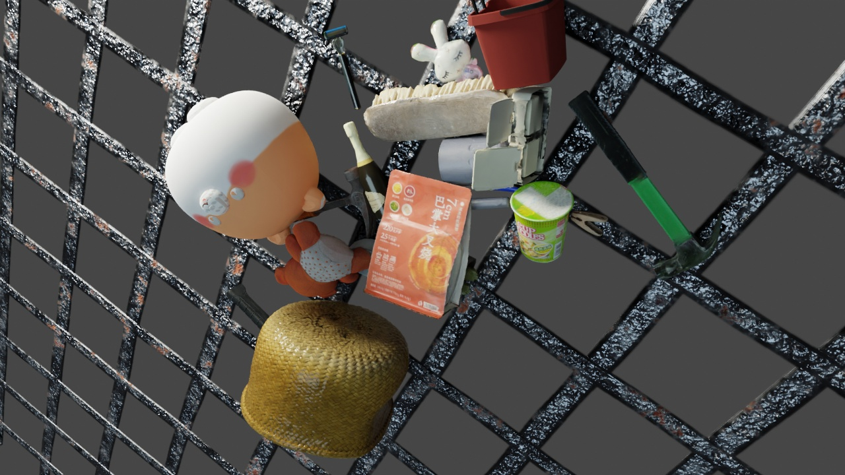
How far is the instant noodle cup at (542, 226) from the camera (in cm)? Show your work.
Edges: (541, 181), (541, 262)
Actual size ≈ 13.3 cm
Size in pixels = 262 - 181 = 81 px
Focal length ≈ 610 px
Distance from the camera = focal length · actual size / size in pixels = 610 · 13.3 / 81 = 100.2 cm
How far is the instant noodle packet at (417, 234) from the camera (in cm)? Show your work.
Edges: (437, 179), (408, 309)
Actual size ≈ 22.6 cm
Size in pixels = √((437 - 408)² + (309 - 179)²) = 133 px
Distance from the camera = focal length · actual size / size in pixels = 610 · 22.6 / 133 = 103.7 cm
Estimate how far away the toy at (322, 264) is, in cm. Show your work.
Edges: (284, 243), (358, 279)
Actual size ≈ 15.3 cm
Size in pixels = √((358 - 284)² + (279 - 243)²) = 82 px
Distance from the camera = focal length · actual size / size in pixels = 610 · 15.3 / 82 = 113.8 cm
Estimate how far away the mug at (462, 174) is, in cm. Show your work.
Edges: (455, 138), (482, 209)
Actual size ≈ 12.6 cm
Size in pixels = √((482 - 455)² + (209 - 138)²) = 76 px
Distance from the camera = focal length · actual size / size in pixels = 610 · 12.6 / 76 = 101.1 cm
